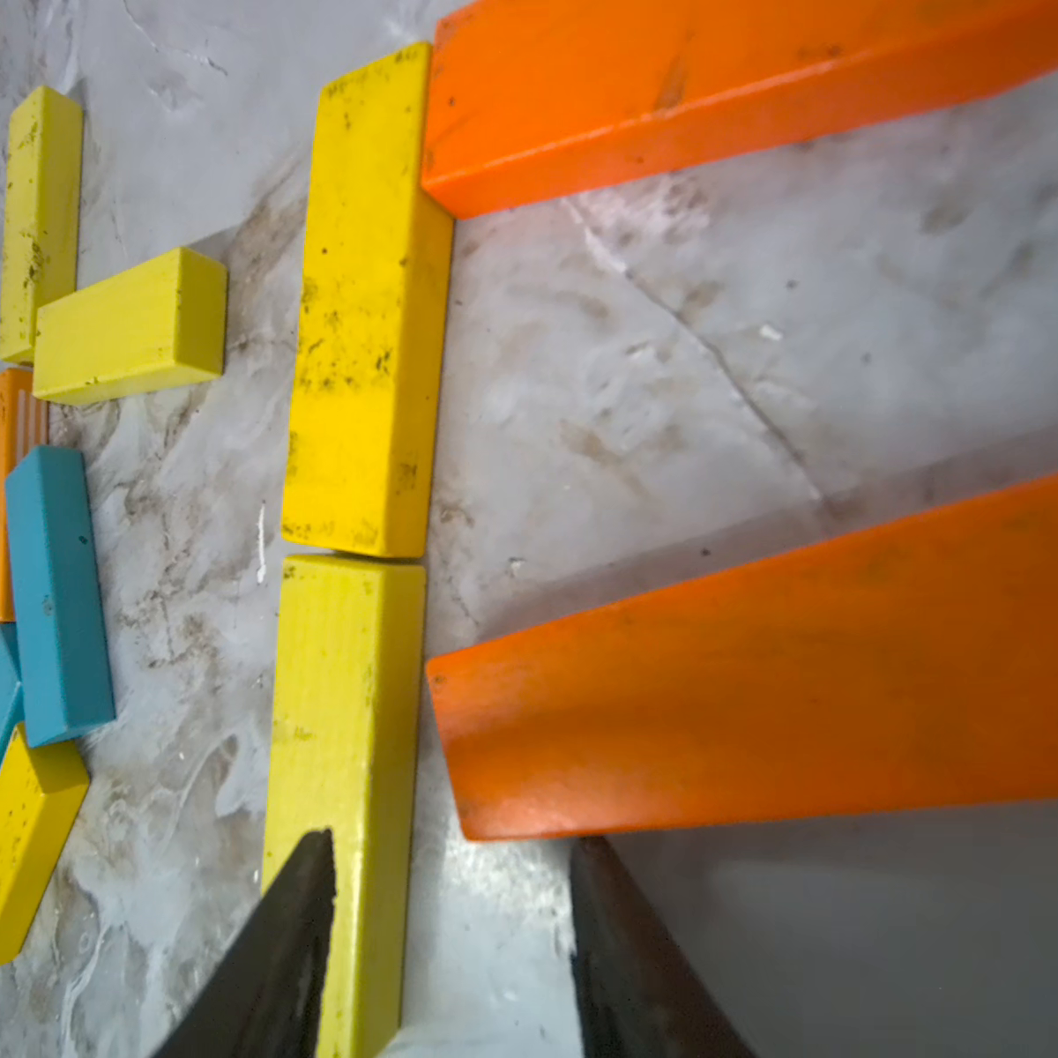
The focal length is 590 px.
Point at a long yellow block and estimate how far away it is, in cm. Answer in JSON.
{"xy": [379, 233], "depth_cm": 11.2}
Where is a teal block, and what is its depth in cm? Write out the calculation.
Pixel: (49, 534)
Edges: (39, 446), (71, 738)
Size in the image = sqrt((71 - 39)^2 + (738 - 446)^2) = 294 px
Actual size ≈ 9.0 cm
Distance = focal length * actual size / size in the image = 590 * 9.0 / 294 = 18.1 cm
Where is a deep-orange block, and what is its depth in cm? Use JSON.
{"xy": [979, 651], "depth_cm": 6.1}
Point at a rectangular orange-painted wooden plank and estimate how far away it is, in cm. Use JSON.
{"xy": [15, 416], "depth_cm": 21.9}
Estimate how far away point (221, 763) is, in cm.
15.6
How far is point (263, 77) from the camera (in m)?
0.160
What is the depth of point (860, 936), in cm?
7.7
